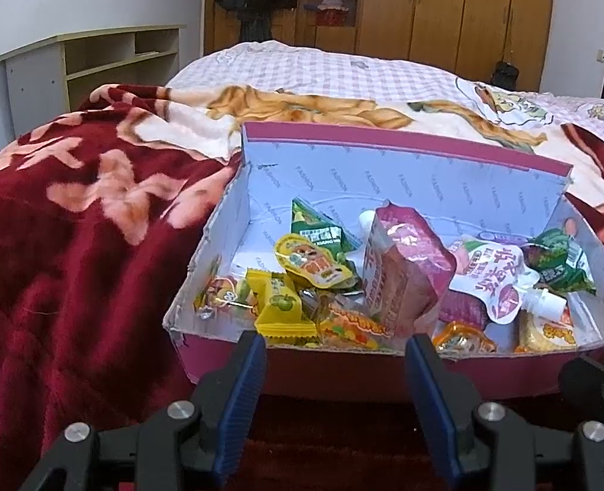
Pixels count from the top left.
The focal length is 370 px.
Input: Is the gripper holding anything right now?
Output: No, it looks empty
Input: Which is closest to the camera between the open pink cardboard box at (407, 192) and the green packet at (561, 257)?
Output: The green packet
Input: Guess how far the white spouted pouch at (496, 278) is from the lens. (Unit: cm)
Output: 19.8 cm
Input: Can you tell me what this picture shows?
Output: An open cardboard box of colourful packaged snacks sits on a red flowered blanket in a bedroom, with dark gripper fingers in the foreground.
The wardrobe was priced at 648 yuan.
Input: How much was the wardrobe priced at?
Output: The wardrobe was priced at 648 yuan.
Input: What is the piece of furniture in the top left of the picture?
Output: A shelf unit with open compartments
Input: whether the spot at pixel (375, 103) is farther from the viewer than the red flowered blanket at (22, 222)
(Y/N)
Output: Y
